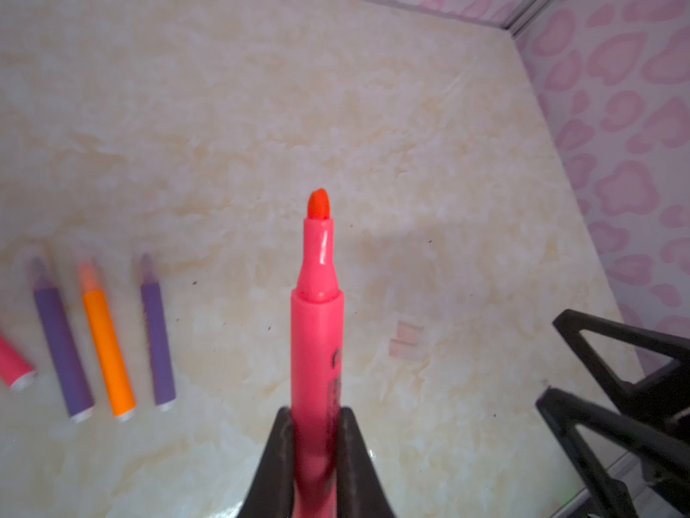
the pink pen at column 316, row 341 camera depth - 0.076 meters
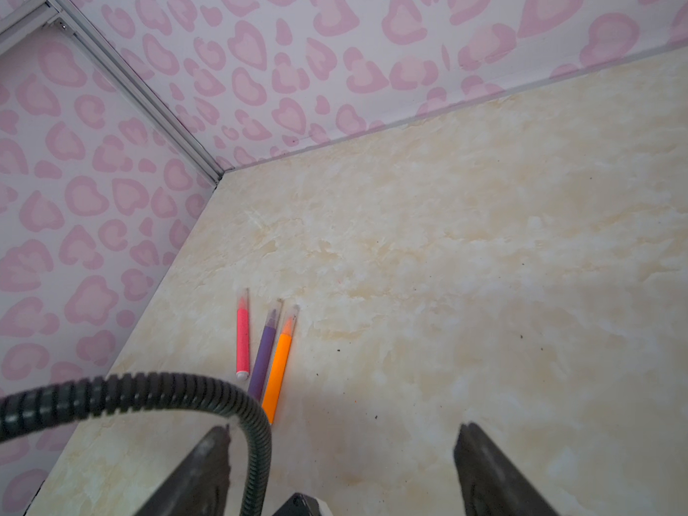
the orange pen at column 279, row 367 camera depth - 0.387 meters
